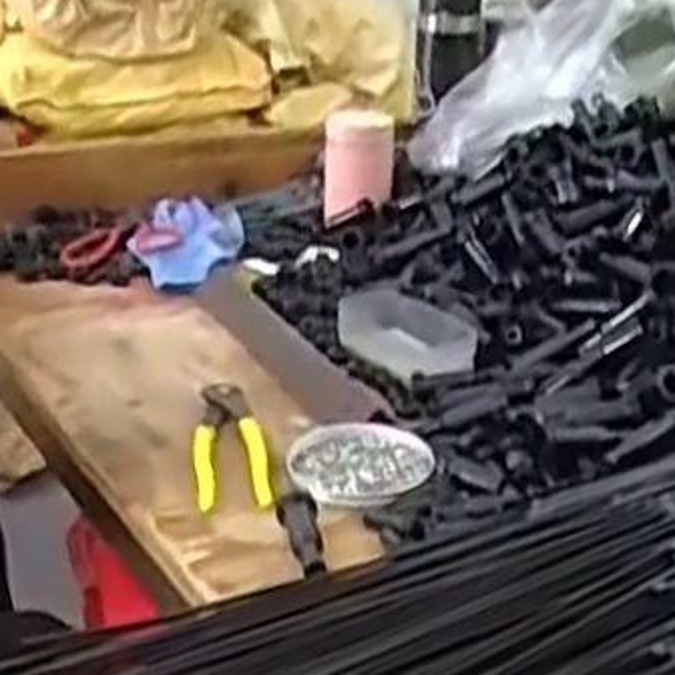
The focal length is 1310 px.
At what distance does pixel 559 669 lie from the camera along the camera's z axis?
585 mm

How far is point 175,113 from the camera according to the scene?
2.225 metres

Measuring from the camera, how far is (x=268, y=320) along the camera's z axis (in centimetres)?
103.4

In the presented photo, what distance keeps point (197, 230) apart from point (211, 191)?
0.077 metres

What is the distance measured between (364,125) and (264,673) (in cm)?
72.7

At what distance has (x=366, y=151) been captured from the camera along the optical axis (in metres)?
1.240

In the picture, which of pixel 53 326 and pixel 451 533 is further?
pixel 53 326

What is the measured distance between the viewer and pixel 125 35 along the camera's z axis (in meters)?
2.161

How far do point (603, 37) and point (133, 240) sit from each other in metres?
0.450

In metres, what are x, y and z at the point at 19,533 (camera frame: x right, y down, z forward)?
(-0.546, 0.336, 2.241)

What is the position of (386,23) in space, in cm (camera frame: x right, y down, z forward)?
(8.2, -51.9, 224.2)

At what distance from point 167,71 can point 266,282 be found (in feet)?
3.847

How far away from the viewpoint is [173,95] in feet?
7.253

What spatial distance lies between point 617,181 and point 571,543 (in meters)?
0.439

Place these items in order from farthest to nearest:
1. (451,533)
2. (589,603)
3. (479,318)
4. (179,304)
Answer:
(179,304) > (479,318) > (451,533) > (589,603)

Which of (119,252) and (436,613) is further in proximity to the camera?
(119,252)

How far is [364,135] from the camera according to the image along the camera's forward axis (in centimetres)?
123.7

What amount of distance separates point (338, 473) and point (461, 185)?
425 millimetres

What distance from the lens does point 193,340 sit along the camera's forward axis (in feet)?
3.353

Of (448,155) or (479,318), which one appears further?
(448,155)

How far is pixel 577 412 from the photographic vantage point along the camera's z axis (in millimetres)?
829

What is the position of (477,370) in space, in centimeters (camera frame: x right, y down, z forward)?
(9.7, 2.3, 90.9)

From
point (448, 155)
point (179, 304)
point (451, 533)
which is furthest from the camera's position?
point (448, 155)
